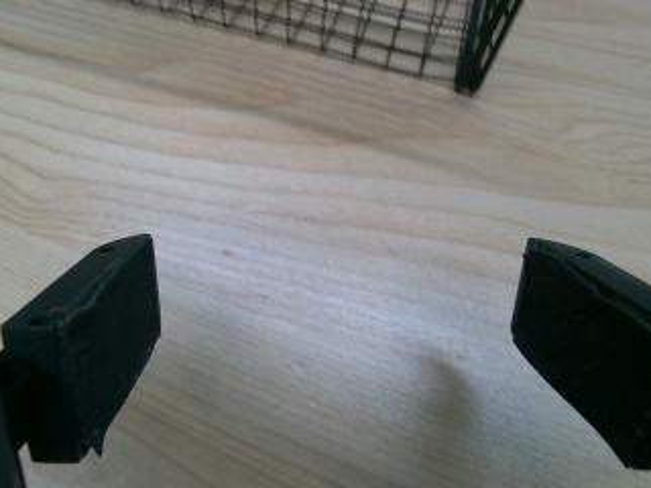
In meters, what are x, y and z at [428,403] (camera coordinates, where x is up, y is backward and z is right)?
(-0.039, -0.110, 0.025)

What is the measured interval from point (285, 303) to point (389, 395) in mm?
35

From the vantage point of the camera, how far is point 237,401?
105mm

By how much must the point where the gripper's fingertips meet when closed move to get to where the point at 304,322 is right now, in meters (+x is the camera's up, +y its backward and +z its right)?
(-0.014, -0.005, -0.008)

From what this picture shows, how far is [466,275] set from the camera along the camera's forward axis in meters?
0.130

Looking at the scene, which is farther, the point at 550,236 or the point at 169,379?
the point at 550,236

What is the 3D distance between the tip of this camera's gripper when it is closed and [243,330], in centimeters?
2.8

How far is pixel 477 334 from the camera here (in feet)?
0.397

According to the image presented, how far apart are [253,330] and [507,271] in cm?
7.5

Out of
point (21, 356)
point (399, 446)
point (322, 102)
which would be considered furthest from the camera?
point (322, 102)

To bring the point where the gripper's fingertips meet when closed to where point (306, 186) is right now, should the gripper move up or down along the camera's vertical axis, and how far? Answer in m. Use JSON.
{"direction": "up", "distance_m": 0.025}

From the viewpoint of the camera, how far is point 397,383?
11.2 cm

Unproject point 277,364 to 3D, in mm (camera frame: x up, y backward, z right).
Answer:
(-30, -111, -12)

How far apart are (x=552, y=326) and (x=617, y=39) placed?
177mm

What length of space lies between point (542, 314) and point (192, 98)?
0.425 feet

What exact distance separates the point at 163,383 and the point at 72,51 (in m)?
0.133

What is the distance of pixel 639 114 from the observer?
173 mm

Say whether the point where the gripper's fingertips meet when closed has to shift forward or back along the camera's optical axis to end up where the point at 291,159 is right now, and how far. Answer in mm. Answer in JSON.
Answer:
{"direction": "forward", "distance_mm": 32}

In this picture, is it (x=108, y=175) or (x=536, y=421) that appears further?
(x=108, y=175)

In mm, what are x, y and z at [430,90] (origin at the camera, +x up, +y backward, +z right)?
(58, -169, 39)

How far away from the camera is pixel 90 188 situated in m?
0.131

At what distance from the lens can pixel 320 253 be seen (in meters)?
0.128

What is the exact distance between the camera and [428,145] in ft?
0.505

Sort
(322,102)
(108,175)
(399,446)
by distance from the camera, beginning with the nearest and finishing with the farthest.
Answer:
(399,446)
(108,175)
(322,102)

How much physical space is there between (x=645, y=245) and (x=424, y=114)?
8.1 centimetres

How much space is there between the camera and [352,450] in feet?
0.337
